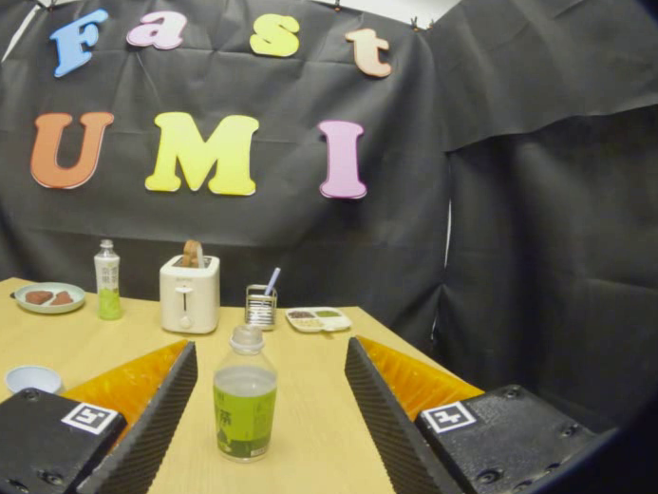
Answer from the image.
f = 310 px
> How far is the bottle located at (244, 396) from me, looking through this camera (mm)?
About 226 mm.
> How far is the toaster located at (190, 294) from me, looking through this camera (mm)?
About 584 mm.
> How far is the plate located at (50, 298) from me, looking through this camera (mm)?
About 529 mm.
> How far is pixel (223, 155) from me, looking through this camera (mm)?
About 872 mm.
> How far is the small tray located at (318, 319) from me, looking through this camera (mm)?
About 750 mm.
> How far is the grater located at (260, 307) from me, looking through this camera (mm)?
About 709 mm.
